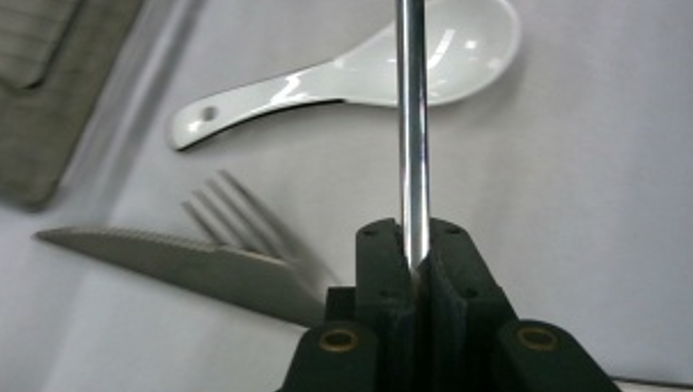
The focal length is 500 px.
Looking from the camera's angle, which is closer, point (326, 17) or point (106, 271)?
point (106, 271)

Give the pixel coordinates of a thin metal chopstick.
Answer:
(409, 88)

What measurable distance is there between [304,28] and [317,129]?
47 millimetres

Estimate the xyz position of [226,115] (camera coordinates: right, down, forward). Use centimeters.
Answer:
(-4.4, -2.9, 18.8)

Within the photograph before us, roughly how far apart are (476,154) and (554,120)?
0.108ft

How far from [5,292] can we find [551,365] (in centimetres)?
19.7

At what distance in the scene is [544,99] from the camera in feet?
0.623

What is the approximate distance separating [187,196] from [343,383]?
0.146m

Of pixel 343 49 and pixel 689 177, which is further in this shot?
pixel 343 49

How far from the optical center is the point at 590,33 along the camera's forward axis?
197mm

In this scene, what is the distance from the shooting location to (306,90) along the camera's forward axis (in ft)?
0.615

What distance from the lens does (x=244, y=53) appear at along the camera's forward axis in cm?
21.0

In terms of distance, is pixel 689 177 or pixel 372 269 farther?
pixel 689 177

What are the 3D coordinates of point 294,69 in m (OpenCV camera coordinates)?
(-0.021, -0.051, 0.205)

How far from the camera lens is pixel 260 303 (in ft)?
0.559

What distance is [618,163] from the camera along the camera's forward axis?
0.586ft

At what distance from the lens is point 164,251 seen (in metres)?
0.171

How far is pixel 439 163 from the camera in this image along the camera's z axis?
0.610 feet
